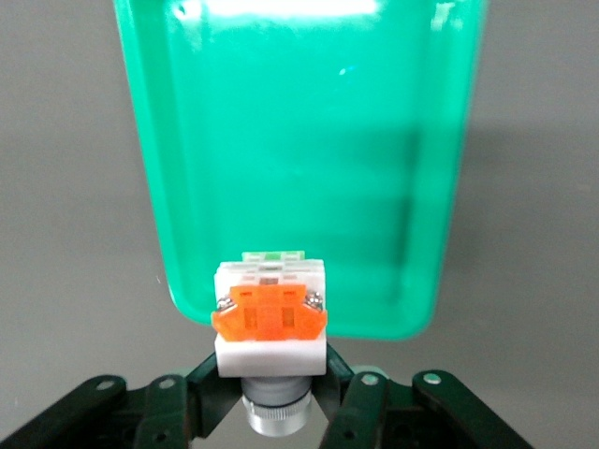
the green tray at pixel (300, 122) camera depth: 31.3 cm
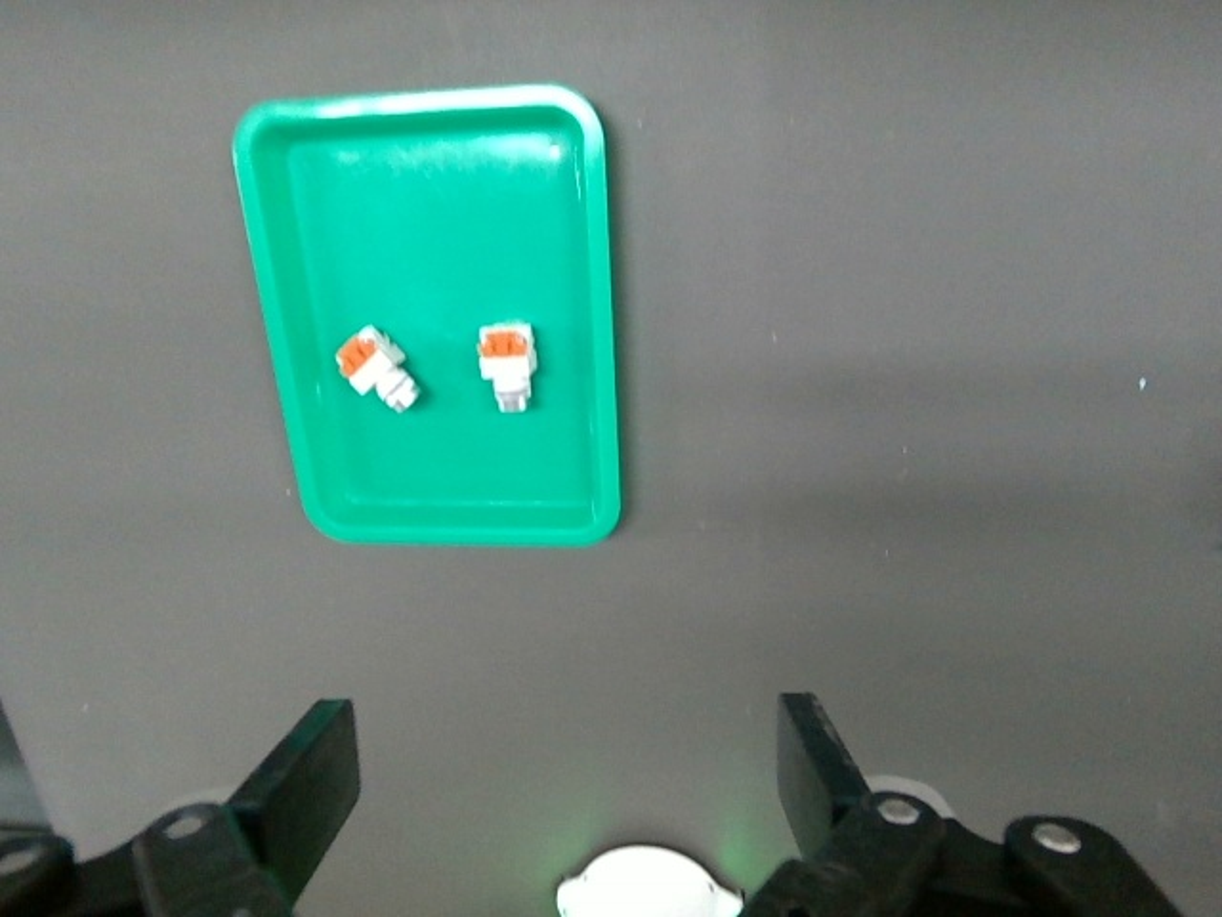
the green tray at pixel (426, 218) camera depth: 54.3 cm
